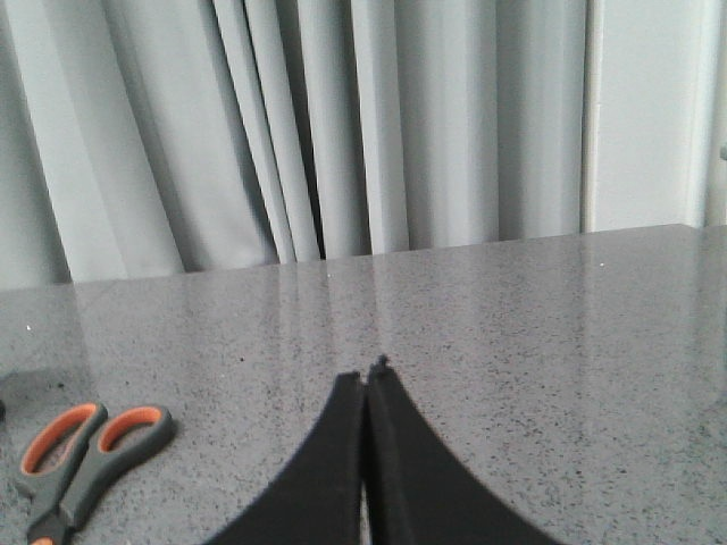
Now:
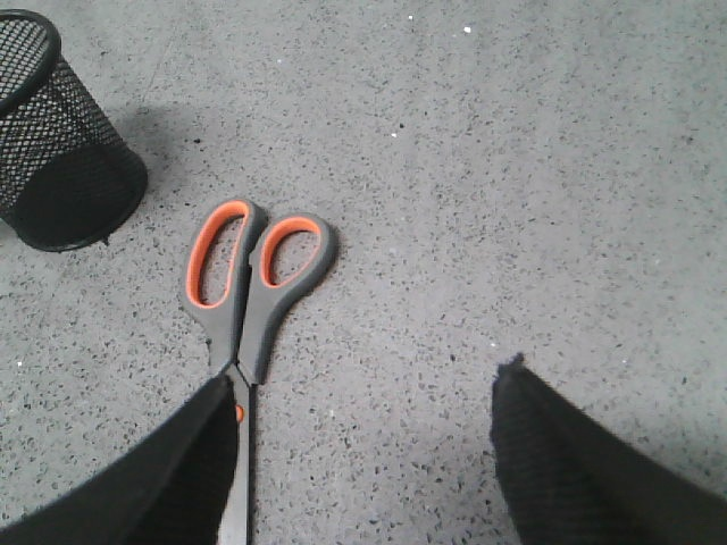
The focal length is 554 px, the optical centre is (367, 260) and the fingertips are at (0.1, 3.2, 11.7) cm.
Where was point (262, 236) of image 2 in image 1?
[106, 423]
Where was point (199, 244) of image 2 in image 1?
[41, 438]
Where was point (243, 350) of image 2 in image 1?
[66, 499]
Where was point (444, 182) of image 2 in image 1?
[273, 384]
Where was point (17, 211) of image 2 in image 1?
out of view
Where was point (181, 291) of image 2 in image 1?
[13, 475]
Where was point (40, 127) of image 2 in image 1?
out of view
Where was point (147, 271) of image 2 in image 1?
out of view
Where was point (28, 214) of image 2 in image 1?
out of view
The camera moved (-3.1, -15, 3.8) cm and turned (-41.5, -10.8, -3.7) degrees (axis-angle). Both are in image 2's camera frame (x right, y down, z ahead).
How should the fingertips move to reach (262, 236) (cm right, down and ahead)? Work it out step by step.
Match in image 1: (106, 423)
Lens distortion: small
Without the rotation = (106, 423) rotated by (41.5, 10.8, 3.7) degrees = (219, -12)
Disparity in y = -12 - 236 = -248 px
Pixels from centre = -12 - 260 = -272 px
Depth = (focal length * move down - pixels from centre * move ahead) / disparity = (554 * (-15) - (-272) * 3.8) / (-248) = (-8310 - (-1033.6)) / (-248) = -7276.4 / (-248) = 29.3 cm
Right of the camera = (x - centre x) * depth / focal length = (262 - 367) * 29.3 / 554 = -5.6 cm
Down from the camera = (y - centre y) * depth / focal length = (236 - 260) * 29.3 / 554 = -1.3 cm
From the fingertips = (right, down, depth) - fingertips = (-5.6, -1.3, 29.3) - (0.1, 3.2, 11.7) = (-5.7, -4.5, 17.6) cm
Between the fingers? no
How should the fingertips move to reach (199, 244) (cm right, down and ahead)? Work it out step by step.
Match in image 1: (41, 438)
Lens distortion: small
Without the rotation = (41, 438) rotated by (41.5, 10.8, 3.7) degrees = (162, 0)
Disparity in y = 0 - 244 = -244 px
Pixels from centre = 0 - 260 = -260 px
Depth = (focal length * move down - pixels from centre * move ahead) / disparity = (554 * (-15) - (-260) * 3.8) / (-244) = (-8310 - (-988)) / (-244) = -7322 / (-244) = 30.0 cm
Right of the camera = (x - centre x) * depth / focal length = (199 - 367) * 30.0 / 554 = -9.1 cm
Down from the camera = (y - centre y) * depth / focal length = (244 - 260) * 30.0 / 554 = -0.9 cm
From the fingertips = (right, down, depth) - fingertips = (-9.1, -0.9, 30.0) - (0.1, 3.2, 11.7) = (-9.2, -4.1, 18.3) cm
Between the fingers? no
